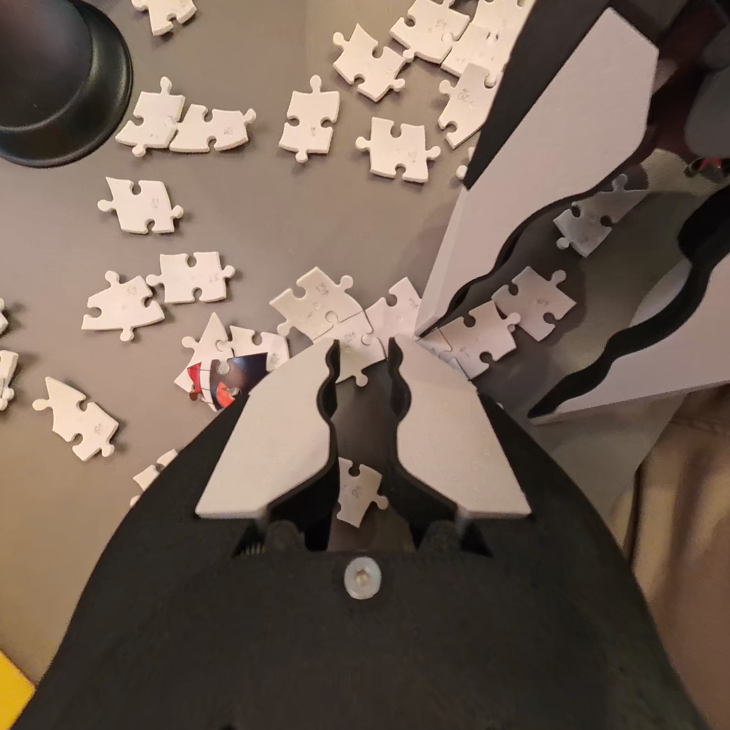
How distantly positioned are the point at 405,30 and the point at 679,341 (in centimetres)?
18.5

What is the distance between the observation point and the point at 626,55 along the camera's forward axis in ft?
0.206

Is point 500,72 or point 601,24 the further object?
point 500,72

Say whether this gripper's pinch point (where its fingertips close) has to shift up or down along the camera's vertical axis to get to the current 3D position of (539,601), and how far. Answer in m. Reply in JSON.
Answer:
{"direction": "down", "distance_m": 0.046}

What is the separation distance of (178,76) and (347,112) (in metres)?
0.090

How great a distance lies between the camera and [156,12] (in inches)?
6.15

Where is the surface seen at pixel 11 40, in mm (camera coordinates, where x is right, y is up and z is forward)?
(-170, 156, 147)

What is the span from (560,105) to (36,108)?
225 millimetres

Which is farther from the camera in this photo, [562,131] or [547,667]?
[562,131]

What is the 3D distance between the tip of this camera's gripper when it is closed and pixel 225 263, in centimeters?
8.1

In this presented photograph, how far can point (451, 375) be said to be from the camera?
0.101 m

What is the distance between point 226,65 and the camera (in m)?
0.157

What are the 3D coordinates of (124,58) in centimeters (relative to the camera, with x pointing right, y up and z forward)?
(-12.2, 15.5, 15.5)

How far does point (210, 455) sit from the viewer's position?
7.4cm

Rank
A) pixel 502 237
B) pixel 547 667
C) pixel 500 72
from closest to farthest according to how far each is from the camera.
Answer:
pixel 547 667, pixel 502 237, pixel 500 72

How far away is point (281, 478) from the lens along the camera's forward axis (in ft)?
0.225

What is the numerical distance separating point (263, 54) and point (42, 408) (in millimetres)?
207

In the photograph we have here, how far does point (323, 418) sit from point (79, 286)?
158 mm

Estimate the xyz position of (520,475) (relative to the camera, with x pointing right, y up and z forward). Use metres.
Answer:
(0.035, -0.025, 0.069)

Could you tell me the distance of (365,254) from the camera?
5.91 inches

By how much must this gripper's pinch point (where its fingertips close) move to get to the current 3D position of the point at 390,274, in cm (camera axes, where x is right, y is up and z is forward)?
(1.2, 3.4, 0.6)

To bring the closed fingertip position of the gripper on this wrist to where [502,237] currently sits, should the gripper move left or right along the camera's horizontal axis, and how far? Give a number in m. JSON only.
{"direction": "right", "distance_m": 0.042}

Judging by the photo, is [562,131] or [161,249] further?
[161,249]

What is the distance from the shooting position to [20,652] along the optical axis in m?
0.146

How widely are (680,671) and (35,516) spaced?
0.317 meters

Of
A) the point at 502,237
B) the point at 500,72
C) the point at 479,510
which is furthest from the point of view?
the point at 500,72

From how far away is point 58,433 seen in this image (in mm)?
148
